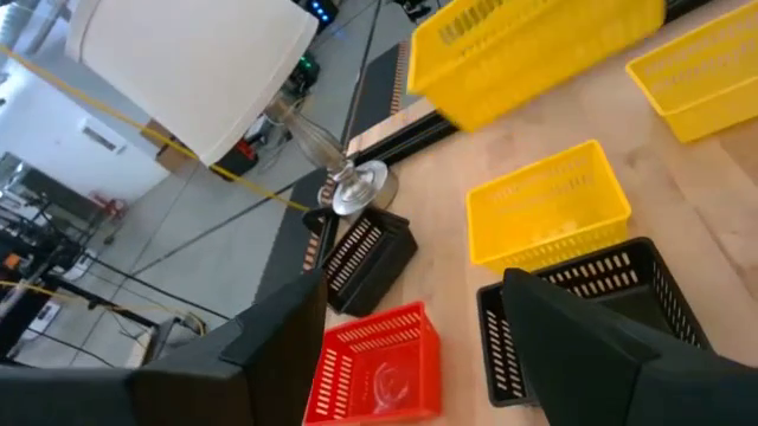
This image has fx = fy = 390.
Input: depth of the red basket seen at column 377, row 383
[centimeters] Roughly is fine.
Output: In camera coordinates, the red basket seen at column 377, row 383 has a depth of 45 cm.
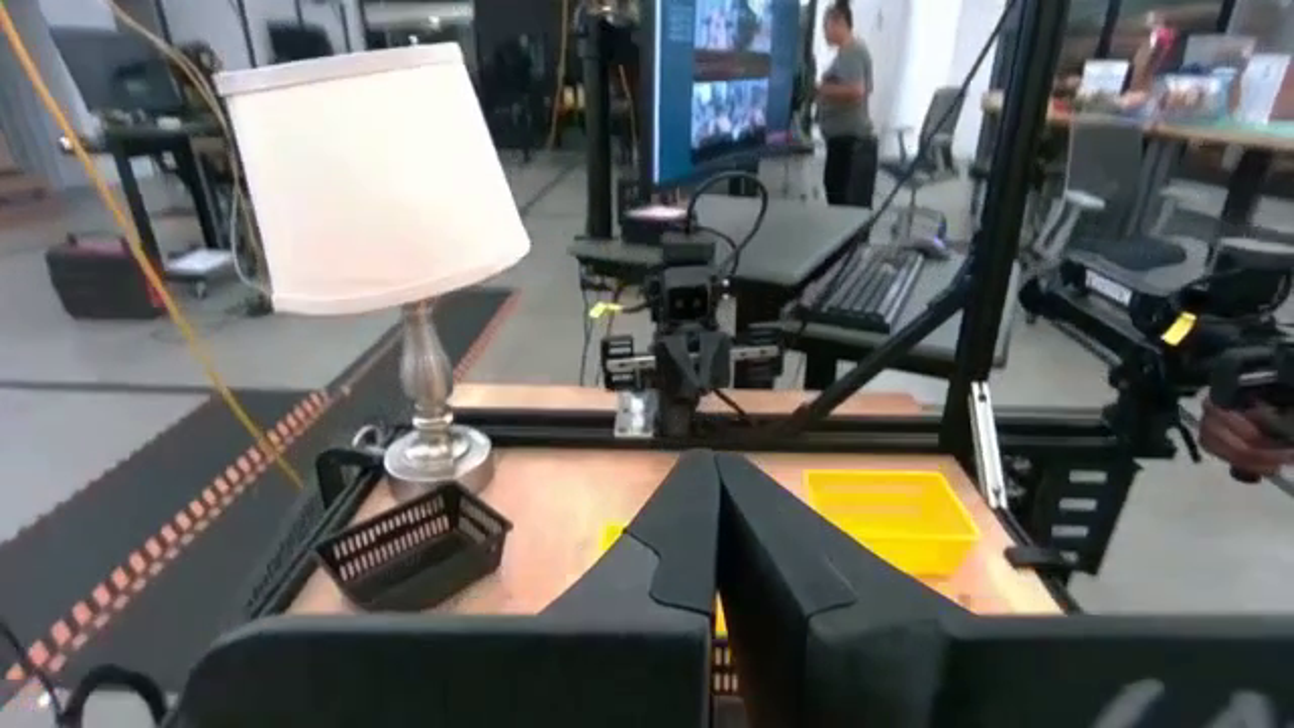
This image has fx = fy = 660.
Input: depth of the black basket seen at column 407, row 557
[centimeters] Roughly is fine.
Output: In camera coordinates, the black basket seen at column 407, row 557 has a depth of 65 cm.
